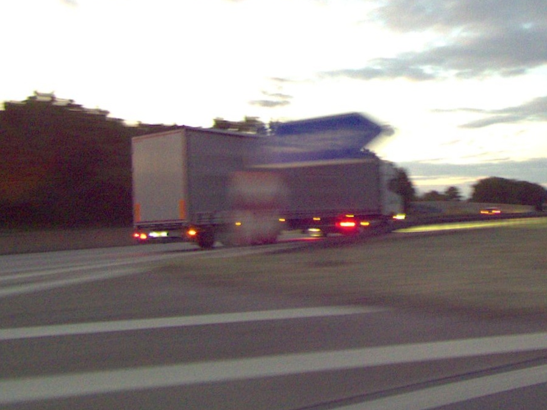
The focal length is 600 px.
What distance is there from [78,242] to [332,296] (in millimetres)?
23354

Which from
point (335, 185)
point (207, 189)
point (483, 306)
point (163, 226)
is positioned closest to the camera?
point (483, 306)

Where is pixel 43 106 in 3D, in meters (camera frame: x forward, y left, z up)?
(60.65, 22.05, 9.21)

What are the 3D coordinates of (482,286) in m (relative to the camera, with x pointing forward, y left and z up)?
(9.03, -3.24, -1.21)

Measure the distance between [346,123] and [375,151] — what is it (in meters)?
0.88

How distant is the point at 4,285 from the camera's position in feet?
33.2

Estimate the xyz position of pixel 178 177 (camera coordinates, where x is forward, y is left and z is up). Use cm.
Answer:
(1912, 291, 84)

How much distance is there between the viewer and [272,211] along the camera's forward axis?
1033 cm

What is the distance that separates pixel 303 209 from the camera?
24576mm

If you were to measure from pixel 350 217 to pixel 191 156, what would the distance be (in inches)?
465

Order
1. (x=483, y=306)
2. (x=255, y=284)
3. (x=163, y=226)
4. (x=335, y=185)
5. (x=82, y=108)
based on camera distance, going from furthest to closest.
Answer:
(x=82, y=108) > (x=335, y=185) > (x=163, y=226) > (x=255, y=284) > (x=483, y=306)

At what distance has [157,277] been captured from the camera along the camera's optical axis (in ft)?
35.4

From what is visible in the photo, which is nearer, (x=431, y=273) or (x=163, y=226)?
(x=431, y=273)

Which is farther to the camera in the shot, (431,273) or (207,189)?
(207,189)

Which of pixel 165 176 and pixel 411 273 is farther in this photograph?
pixel 165 176

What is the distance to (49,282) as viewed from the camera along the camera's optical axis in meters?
10.3

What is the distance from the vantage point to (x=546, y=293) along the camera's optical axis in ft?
27.9

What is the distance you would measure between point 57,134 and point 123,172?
150 ft

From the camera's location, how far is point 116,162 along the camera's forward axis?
18.9 metres

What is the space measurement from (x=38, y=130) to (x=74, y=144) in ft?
12.4

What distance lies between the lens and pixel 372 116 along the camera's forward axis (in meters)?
11.0

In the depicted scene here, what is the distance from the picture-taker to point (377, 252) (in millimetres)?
14615

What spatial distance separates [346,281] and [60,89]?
7037 centimetres
